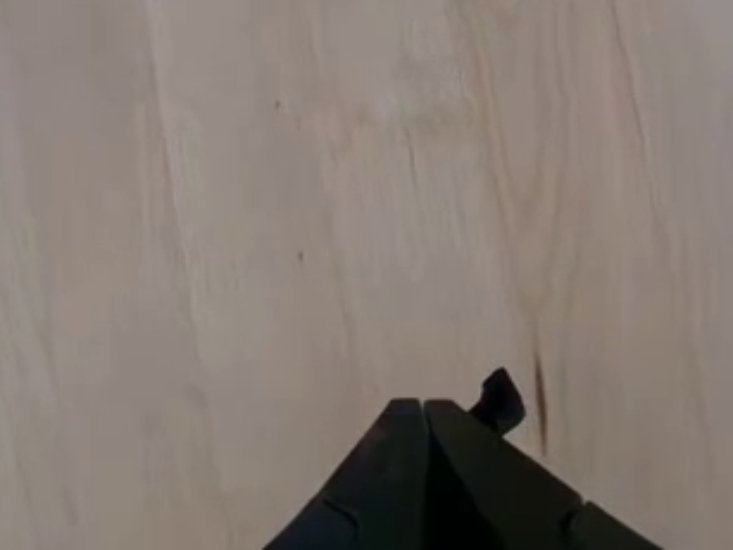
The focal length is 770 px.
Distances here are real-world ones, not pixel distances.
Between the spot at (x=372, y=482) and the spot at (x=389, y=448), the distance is 1.0 centimetres.
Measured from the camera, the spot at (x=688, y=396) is 22.0 centimetres away.
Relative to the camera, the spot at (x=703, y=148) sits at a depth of 22.7 centimetres.
